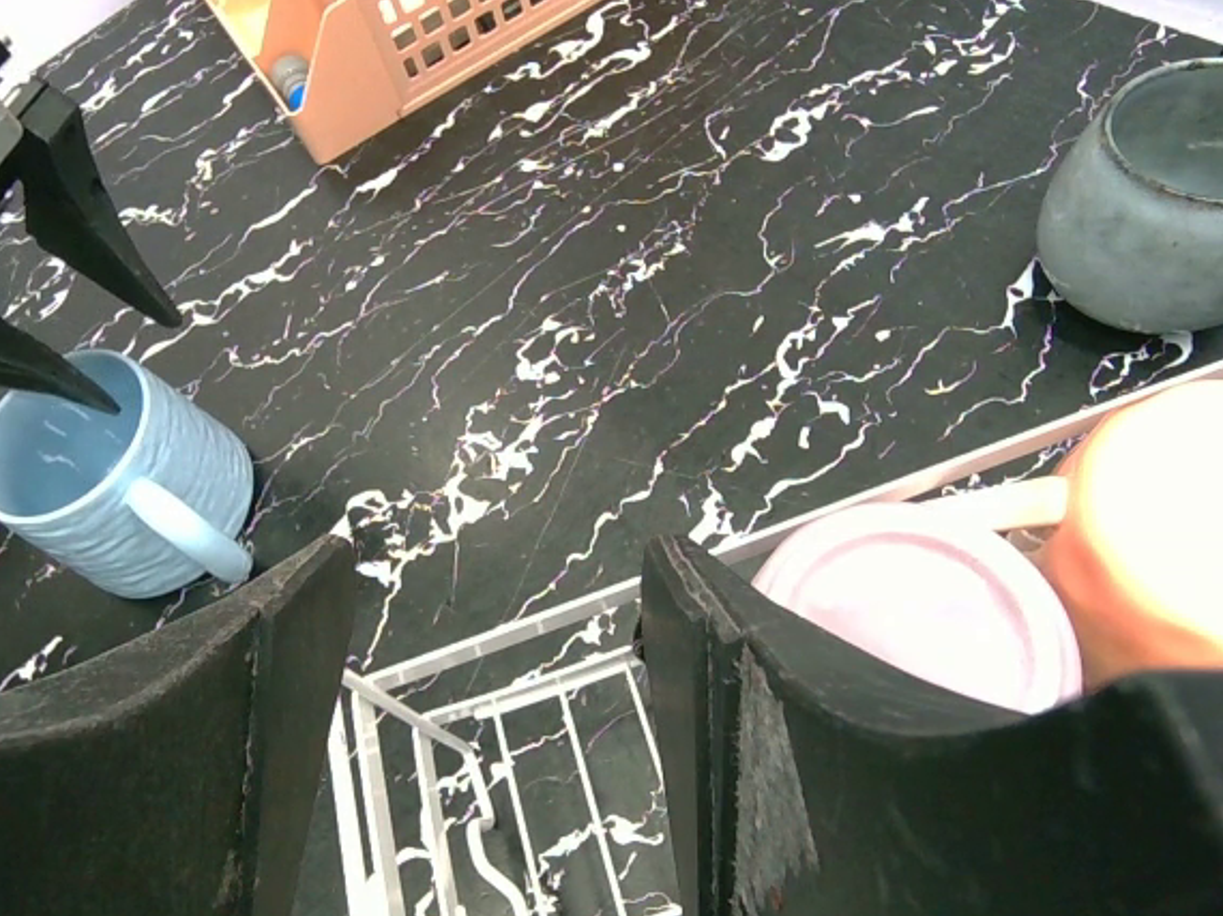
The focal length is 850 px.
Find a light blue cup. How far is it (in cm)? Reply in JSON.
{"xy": [136, 494], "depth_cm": 36.3}
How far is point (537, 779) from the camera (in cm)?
34.3
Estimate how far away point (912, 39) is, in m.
0.497
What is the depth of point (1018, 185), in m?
0.430
